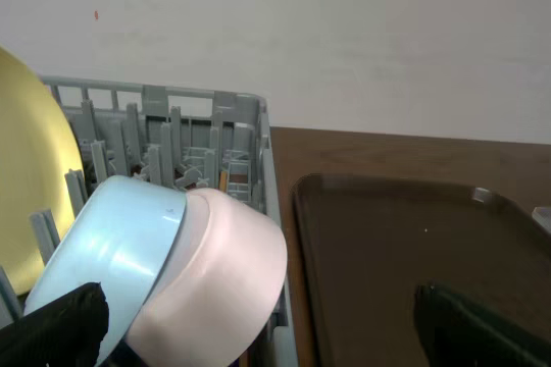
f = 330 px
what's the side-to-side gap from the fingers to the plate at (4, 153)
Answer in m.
left by 0.204
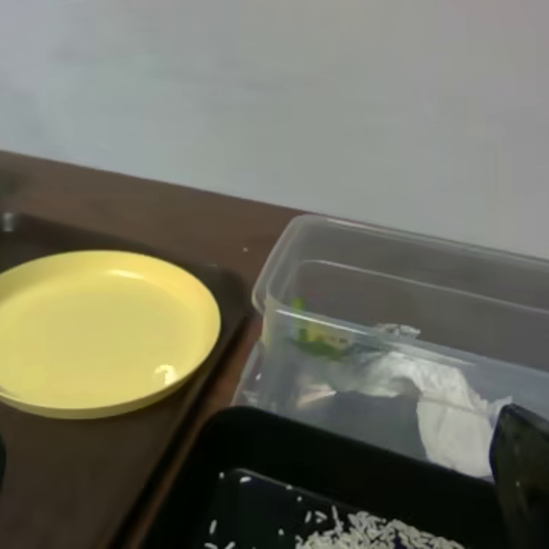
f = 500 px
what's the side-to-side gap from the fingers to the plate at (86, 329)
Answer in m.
left by 0.116
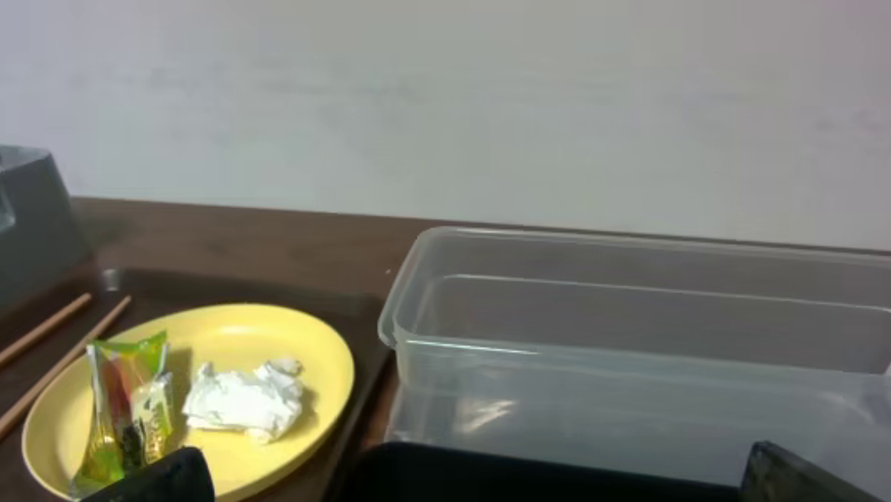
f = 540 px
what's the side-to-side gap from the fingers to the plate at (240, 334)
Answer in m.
left by 0.171
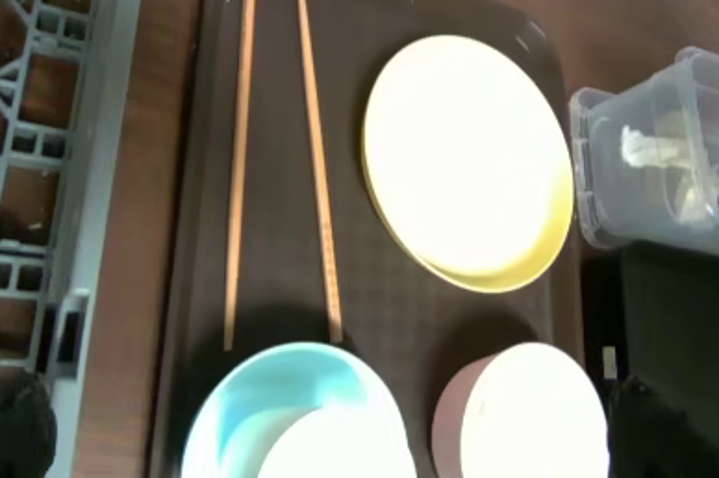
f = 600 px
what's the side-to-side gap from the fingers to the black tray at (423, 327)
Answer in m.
right by 0.063
